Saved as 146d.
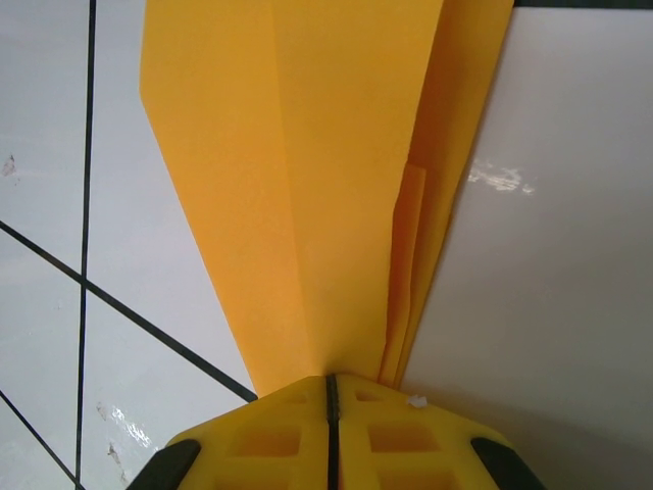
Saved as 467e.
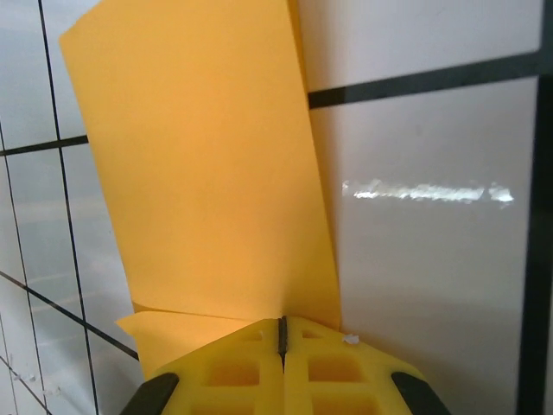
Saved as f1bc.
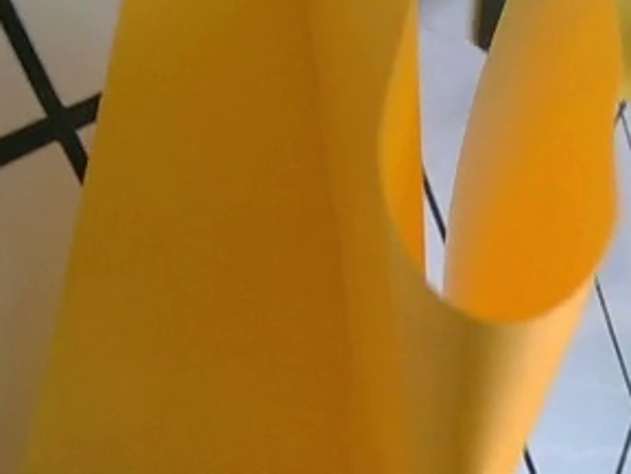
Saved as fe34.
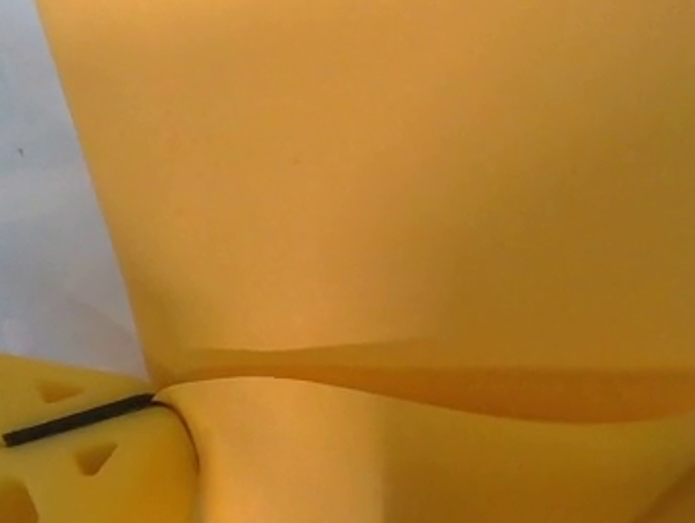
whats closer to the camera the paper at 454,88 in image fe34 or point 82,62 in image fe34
the paper at 454,88 in image fe34

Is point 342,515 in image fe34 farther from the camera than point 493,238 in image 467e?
yep

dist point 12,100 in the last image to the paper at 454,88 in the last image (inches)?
~3.5 in

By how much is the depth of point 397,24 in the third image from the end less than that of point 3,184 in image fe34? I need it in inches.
3.1 in

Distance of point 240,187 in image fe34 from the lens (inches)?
~3.9 in

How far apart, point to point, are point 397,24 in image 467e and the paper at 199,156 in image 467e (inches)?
~2.4 in

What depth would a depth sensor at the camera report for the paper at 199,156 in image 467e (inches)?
~3.9 in

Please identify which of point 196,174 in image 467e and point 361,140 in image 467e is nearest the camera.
point 361,140 in image 467e

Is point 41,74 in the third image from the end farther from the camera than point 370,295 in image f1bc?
yep

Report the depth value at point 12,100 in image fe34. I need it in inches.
~5.3 in

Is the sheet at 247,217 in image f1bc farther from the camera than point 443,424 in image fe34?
yep

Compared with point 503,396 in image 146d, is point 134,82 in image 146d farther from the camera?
yep

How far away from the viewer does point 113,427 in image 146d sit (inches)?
~6.1 in

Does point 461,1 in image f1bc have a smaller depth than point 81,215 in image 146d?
nope

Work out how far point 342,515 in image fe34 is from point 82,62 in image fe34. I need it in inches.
~2.8 in

